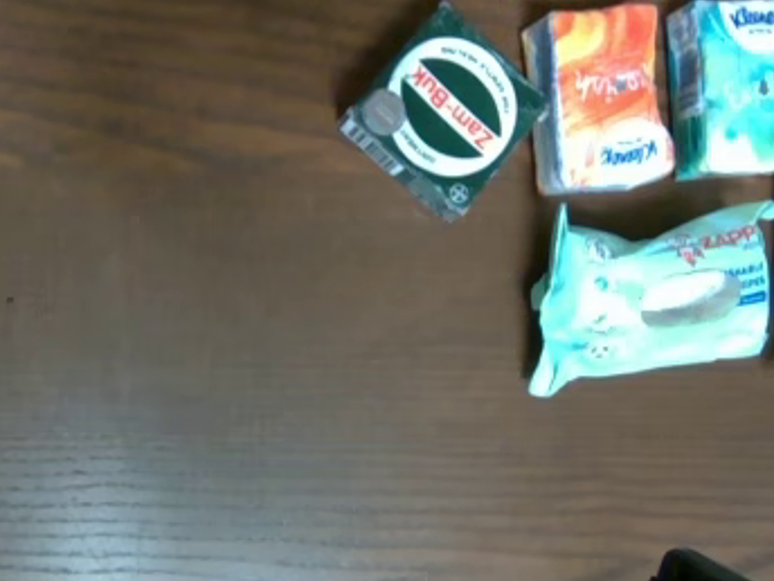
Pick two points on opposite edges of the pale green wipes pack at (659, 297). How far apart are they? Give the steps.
Actual span: about 10.1 cm
Opposite edges: (533, 302), (767, 294)
Span in pixels = sqrt((767 - 533)^2 + (302 - 294)^2) = 234 px
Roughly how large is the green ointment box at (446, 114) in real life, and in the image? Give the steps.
Actual span: about 6.5 cm
Opposite edges: (392, 177), (498, 54)
Span in pixels = sqrt((498 - 392)^2 + (177 - 54)^2) = 162 px
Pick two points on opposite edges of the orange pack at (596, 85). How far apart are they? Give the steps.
Actual span: about 7.3 cm
Opposite edges: (589, 13), (608, 189)
Span in pixels = sqrt((608 - 589)^2 + (189 - 13)^2) = 177 px
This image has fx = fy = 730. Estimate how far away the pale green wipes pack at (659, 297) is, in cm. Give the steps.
Depth = focal length * actual span / span in pixels = 730 * 10.1 / 234 = 31.5 cm
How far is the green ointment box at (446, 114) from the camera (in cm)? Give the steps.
Depth = focal length * actual span / span in pixels = 730 * 6.5 / 162 = 29.3 cm
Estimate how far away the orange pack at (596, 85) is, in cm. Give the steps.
Depth = focal length * actual span / span in pixels = 730 * 7.3 / 177 = 30.1 cm
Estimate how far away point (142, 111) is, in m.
0.30
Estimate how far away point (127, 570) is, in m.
0.31
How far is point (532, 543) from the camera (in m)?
0.34
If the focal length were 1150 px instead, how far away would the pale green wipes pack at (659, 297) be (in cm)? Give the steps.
Depth = focal length * actual span / span in pixels = 1150 * 10.1 / 234 = 49.6 cm
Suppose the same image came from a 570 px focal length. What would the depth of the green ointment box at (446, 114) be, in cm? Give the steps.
Depth = focal length * actual span / span in pixels = 570 * 6.5 / 162 = 22.9 cm
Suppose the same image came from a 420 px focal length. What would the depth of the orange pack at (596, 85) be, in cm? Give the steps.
Depth = focal length * actual span / span in pixels = 420 * 7.3 / 177 = 17.3 cm
